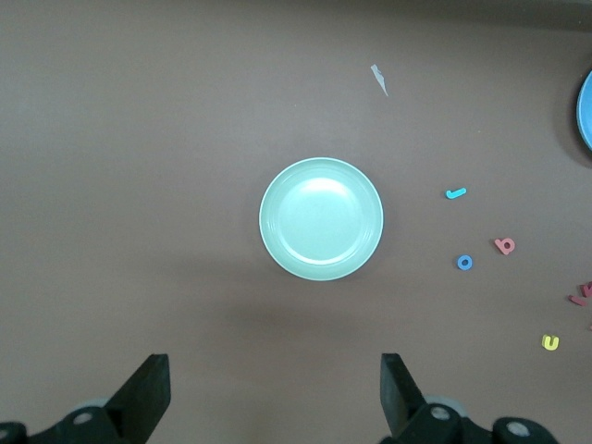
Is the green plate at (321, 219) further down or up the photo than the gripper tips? up
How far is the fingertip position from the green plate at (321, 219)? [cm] 43.9
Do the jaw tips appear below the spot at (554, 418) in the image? no
